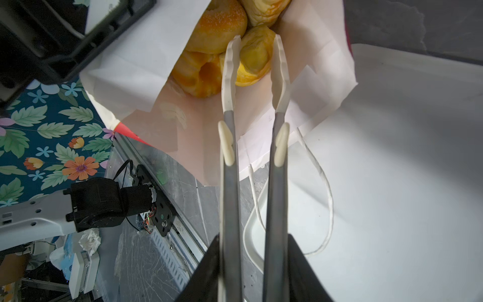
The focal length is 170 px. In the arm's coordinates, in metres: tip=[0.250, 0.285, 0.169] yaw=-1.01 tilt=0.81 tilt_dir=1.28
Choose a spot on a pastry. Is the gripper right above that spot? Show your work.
Pastry: at (257, 40)
Spot straight below the gripper: (317, 198)
Offset right in the picture: about -0.025 m
Offset up in the picture: about 0.152 m
Picture right, in the arm's axes = (cos(yaw), sin(yaw)) = (cos(-1.01), sin(-1.01)) = (0.532, -0.847)
Picture up, in the arm's axes = (-sin(yaw), cos(yaw)) = (0.847, 0.532)
Move = offset right * picture right + offset up * picture up = -0.025 * (0.532, -0.847) + 0.152 * (0.847, 0.532) = (0.115, 0.102) m
Goal = tip + move = (0.250, 0.285) + (0.115, 0.102) = (0.365, 0.387) m
Distance to move = sqrt(0.115^2 + 0.102^2) = 0.154 m
Lined up (within 0.02 m)? 0.154 >= 0.02, so no
